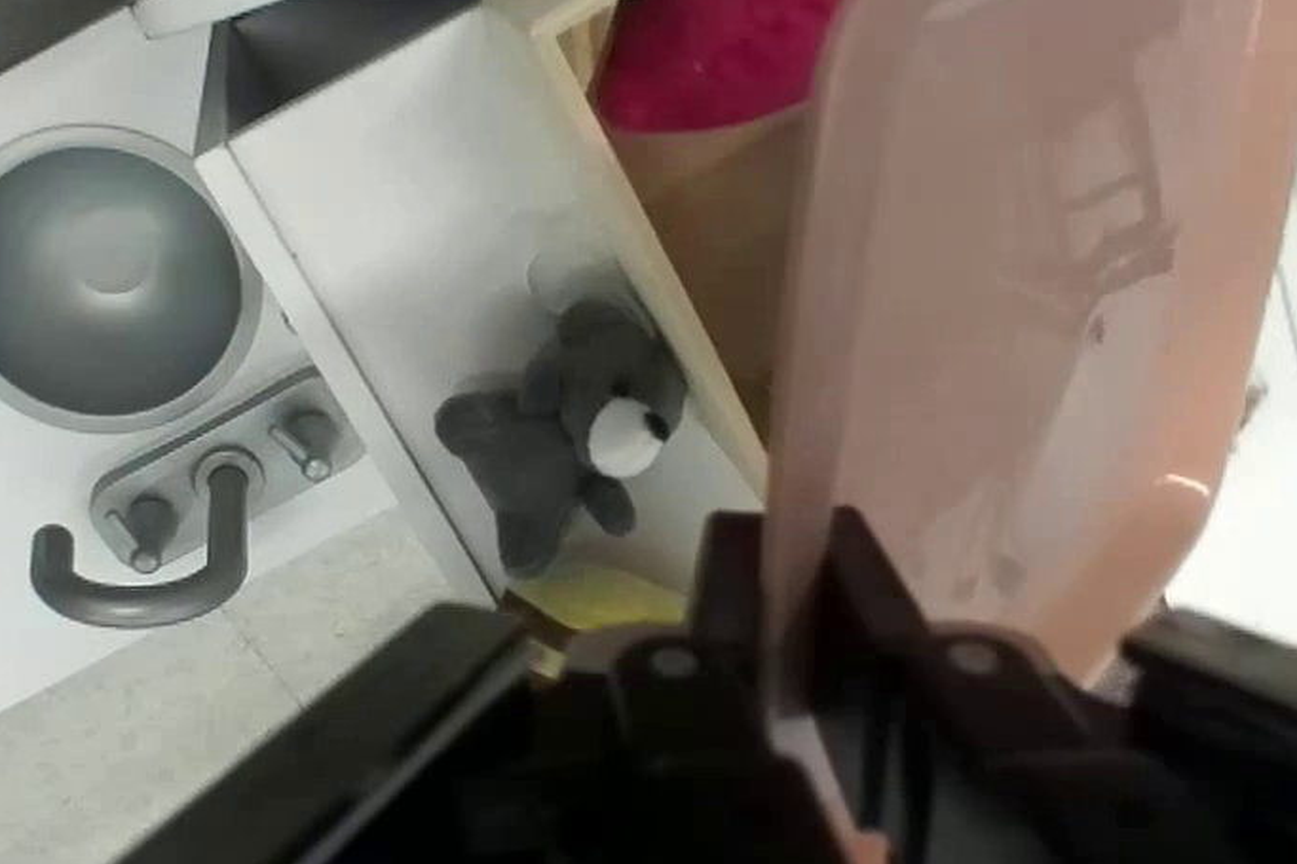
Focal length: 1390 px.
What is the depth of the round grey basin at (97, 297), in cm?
68.8
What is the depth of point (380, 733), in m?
0.11
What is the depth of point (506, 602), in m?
0.38
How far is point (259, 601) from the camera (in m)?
1.31
